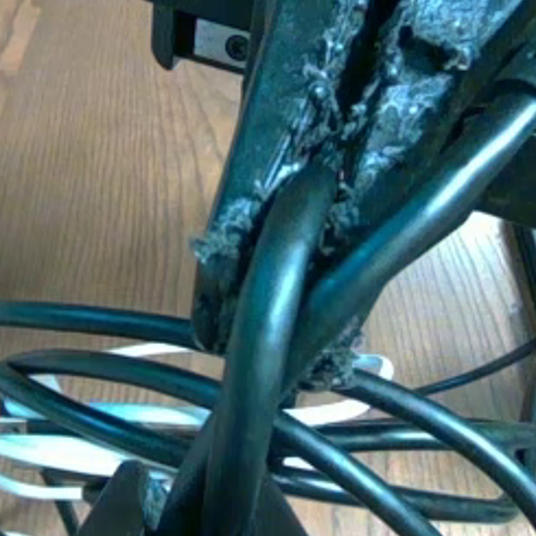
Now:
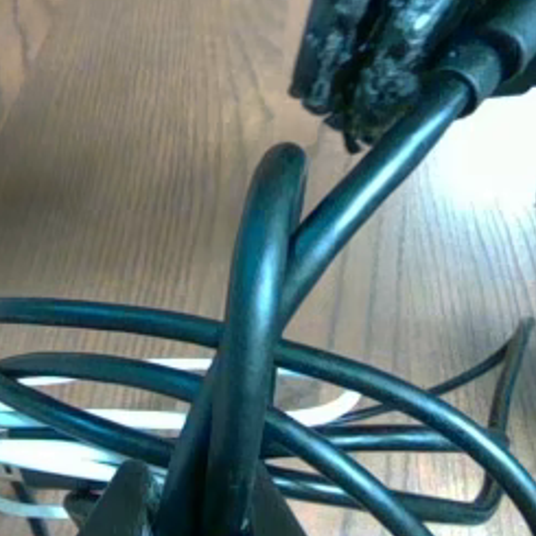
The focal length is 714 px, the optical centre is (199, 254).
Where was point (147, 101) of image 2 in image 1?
[106, 165]
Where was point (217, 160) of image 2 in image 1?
[179, 219]
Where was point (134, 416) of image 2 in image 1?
hidden
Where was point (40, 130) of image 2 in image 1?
[1, 203]
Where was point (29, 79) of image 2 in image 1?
out of view
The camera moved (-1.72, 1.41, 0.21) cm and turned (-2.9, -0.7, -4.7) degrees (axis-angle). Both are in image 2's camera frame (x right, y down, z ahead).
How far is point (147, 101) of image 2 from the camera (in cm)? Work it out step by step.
Match in image 1: (106, 165)
Lens distortion: small
Corrected for the turn = (106, 165) rotated by (2.9, 0.7, 4.7) degrees = (123, 121)
Disparity in x = 123 − 147 = -24 px
Pixels from centre = 123 − 199 = -76 px
Depth = (focal length × move right − pixels from centre × move ahead) ÷ disparity = (714 × (-1.72) − (-76) × 0.21) ÷ (-24) = (-1228.08 − (-15.96)) ÷ (-24) = -1212.12 ÷ (-24) = 50.5 cm
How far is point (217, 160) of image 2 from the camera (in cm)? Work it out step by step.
Match in image 1: (179, 219)
Lens distortion: small
Corrected for the turn = (179, 219) rotated by (2.9, 0.7, 4.7) degrees = (192, 182)
Disparity in x = 192 − 217 = -25 px
Pixels from centre = 192 − 199 = -7 px
Depth = (focal length × move right − pixels from centre × move ahead) ÷ disparity = (714 × (-1.72) − (-7) × 0.21) ÷ (-25) = (-1228.08 − (-1.47)) ÷ (-25) = -1226.61 ÷ (-25) = 49.1 cm
